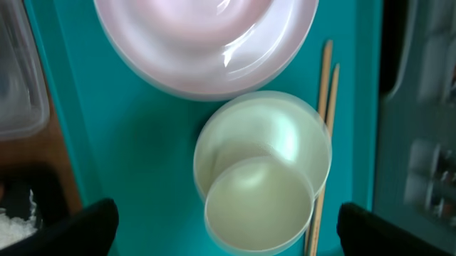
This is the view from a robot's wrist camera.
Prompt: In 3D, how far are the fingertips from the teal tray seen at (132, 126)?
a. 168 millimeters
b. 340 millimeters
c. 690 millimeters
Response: a. 168 millimeters

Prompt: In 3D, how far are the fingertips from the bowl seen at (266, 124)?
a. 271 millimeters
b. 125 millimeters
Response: b. 125 millimeters

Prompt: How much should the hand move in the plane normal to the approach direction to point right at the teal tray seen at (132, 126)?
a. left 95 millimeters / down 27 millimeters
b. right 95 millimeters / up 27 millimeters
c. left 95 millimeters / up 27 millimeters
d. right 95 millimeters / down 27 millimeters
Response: a. left 95 millimeters / down 27 millimeters

